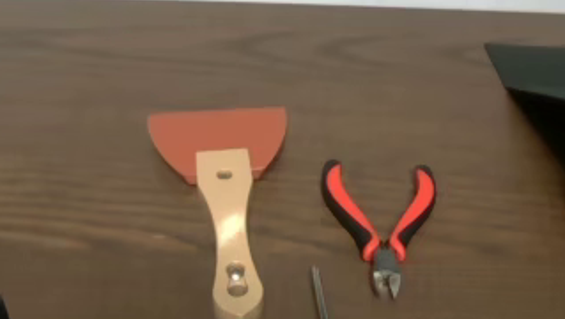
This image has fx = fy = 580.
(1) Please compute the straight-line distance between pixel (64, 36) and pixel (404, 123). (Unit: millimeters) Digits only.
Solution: 326
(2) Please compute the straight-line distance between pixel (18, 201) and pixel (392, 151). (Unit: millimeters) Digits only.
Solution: 249
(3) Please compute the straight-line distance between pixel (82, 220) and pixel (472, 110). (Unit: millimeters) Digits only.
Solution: 300
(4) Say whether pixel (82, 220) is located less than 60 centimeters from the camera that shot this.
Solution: yes
